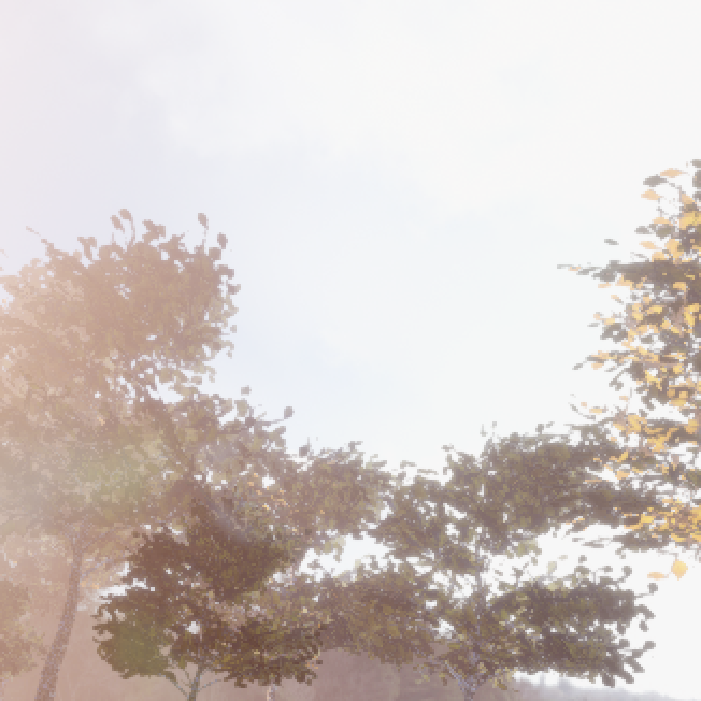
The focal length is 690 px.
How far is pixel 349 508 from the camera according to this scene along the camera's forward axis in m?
43.7

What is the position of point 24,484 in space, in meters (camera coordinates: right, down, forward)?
(-15.12, 6.27, 29.82)

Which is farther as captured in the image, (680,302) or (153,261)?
(680,302)

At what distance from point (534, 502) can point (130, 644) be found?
25.0 m

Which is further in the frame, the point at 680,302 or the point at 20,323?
the point at 680,302

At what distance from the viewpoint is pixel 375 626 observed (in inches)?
1405

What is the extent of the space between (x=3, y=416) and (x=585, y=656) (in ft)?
95.8

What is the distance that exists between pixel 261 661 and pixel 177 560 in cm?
408

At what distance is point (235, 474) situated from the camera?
126 ft

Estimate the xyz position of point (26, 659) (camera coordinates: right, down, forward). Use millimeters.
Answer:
(-18282, 17449, 35121)

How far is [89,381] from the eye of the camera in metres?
35.9

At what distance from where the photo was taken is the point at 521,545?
121 ft

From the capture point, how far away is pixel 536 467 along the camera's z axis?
3614cm

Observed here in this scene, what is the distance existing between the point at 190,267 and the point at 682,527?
88.2ft

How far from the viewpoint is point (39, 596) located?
48.7 meters

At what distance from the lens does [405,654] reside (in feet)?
118

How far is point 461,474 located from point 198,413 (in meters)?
14.9

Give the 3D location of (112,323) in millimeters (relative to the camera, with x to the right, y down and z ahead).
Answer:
(-12256, -1217, 34515)

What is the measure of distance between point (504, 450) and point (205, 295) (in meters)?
17.9

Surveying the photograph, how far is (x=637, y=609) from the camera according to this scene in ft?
112
